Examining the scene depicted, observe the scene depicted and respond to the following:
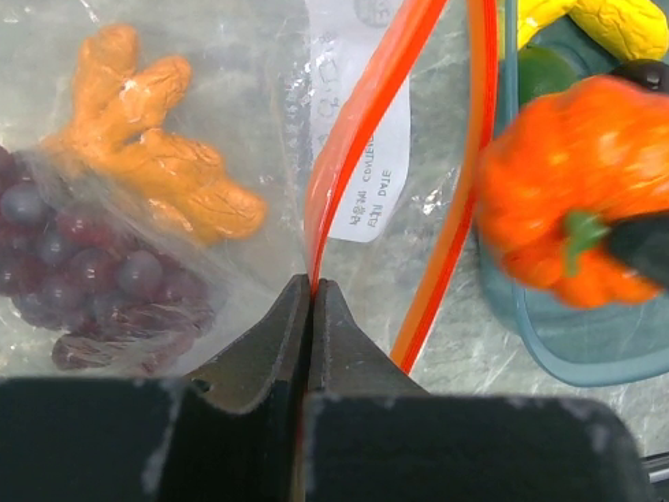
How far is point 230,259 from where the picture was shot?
0.322 m

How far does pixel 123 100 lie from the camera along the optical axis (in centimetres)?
27.5

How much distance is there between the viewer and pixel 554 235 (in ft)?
0.574

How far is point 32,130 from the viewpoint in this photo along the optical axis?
0.299m

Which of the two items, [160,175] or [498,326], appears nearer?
[160,175]

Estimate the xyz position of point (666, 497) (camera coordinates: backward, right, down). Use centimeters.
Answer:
(-53.5, 33.0, 24.4)

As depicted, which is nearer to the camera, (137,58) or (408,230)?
(137,58)

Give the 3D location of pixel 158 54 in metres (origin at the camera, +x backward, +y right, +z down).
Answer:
(-0.322, -0.108, -0.121)

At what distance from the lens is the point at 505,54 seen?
343 millimetres

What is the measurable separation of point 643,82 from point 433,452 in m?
0.492

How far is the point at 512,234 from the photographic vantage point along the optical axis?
0.180 metres

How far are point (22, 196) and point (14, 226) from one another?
1.6cm

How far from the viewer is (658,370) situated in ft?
1.421

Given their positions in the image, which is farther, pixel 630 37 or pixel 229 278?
pixel 630 37

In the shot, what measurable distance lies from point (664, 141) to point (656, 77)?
0.338 m

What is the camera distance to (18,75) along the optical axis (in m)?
0.294

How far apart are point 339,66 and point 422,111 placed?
0.254ft

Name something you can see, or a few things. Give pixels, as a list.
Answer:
- clear zip-top bag [177,32]
